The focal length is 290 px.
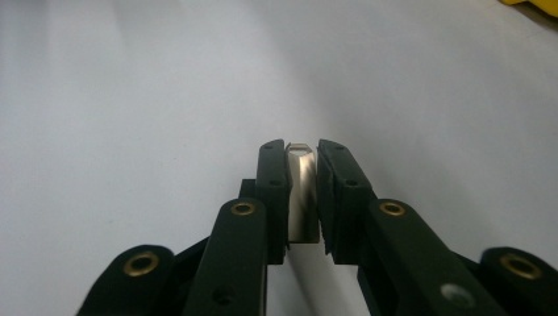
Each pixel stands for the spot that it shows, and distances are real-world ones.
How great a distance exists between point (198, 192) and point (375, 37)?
13.0 cm

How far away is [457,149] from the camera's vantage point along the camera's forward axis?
0.13m

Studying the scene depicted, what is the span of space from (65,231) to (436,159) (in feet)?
0.52

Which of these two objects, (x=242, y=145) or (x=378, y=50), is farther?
(x=378, y=50)

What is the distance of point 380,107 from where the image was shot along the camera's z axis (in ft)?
0.46

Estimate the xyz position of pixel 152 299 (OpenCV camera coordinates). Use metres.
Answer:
(-0.022, 0.025, 0.050)

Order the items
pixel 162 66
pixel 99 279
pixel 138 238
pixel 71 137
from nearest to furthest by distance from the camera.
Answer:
1. pixel 99 279
2. pixel 138 238
3. pixel 71 137
4. pixel 162 66

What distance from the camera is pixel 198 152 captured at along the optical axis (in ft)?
0.42

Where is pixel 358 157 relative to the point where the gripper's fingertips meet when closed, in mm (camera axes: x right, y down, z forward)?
(27, -7, 15)

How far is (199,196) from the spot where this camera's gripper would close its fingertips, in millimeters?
43

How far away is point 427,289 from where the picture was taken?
4.7 centimetres

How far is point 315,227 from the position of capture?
92 millimetres

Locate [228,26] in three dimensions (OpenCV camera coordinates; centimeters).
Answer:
(-3.0, -7.8, 17.0)

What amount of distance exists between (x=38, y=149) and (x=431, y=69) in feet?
0.65

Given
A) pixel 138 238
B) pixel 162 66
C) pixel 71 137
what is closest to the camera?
pixel 138 238

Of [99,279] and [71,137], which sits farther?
[71,137]

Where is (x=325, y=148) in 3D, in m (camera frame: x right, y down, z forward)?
(0.016, -0.003, 0.095)

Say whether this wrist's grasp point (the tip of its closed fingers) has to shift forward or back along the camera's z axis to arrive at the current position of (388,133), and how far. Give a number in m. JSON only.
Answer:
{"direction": "forward", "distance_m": 0.020}

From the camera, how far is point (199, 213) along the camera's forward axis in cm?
11.5

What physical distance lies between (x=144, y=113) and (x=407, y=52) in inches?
5.65

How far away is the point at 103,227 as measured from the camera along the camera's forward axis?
113 millimetres

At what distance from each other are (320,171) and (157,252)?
53mm

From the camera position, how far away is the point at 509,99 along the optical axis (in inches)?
5.54

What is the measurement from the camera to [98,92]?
147 millimetres

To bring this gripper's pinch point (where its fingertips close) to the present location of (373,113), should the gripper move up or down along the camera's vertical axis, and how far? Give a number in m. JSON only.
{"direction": "up", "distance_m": 0.028}

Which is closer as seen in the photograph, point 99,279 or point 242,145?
point 99,279

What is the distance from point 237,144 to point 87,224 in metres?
0.07
